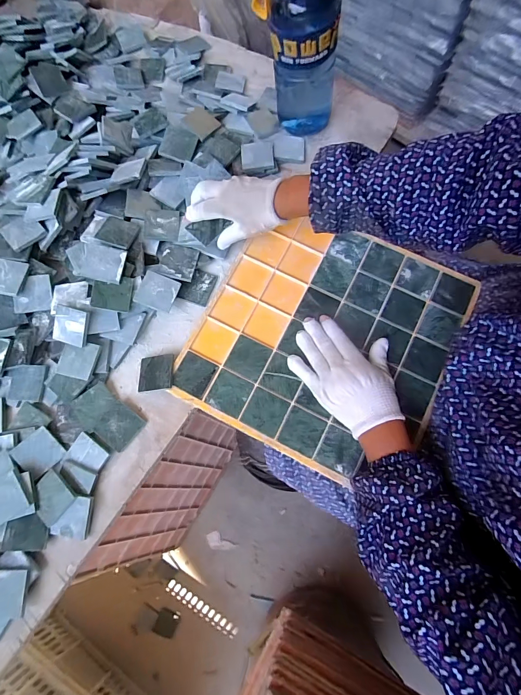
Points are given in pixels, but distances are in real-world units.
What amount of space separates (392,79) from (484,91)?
0.898 ft

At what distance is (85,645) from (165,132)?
103.9 centimetres

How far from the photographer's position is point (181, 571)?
81.5 centimetres

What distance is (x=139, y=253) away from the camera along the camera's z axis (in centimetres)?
46.6

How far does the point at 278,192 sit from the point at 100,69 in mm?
500

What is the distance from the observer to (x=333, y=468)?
1.362 ft

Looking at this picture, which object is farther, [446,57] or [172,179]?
[446,57]

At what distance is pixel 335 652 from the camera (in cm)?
43.0

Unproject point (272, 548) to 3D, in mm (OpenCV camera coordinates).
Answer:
(29, 495, 820)

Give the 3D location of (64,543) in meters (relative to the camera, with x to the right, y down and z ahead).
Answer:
(-0.239, 0.239, 0.406)

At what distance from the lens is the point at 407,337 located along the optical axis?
1.463 feet

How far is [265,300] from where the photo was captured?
46.2 cm

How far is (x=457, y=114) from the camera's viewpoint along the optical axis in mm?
872

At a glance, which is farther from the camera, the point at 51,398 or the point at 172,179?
the point at 172,179

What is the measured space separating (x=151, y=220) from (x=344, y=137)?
0.34m

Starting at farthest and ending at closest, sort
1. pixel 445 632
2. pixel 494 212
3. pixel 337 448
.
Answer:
pixel 337 448 → pixel 494 212 → pixel 445 632

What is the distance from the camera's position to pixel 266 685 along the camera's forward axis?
0.36m

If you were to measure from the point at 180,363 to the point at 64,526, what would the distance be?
23.7cm

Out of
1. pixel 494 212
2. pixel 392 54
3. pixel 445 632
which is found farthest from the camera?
pixel 392 54

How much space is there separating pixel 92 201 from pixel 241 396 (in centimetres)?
35.5

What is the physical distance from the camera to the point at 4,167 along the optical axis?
22.33 inches

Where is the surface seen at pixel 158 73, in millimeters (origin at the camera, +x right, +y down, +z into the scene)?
(-187, -506, 614)

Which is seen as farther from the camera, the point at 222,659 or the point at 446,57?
the point at 446,57
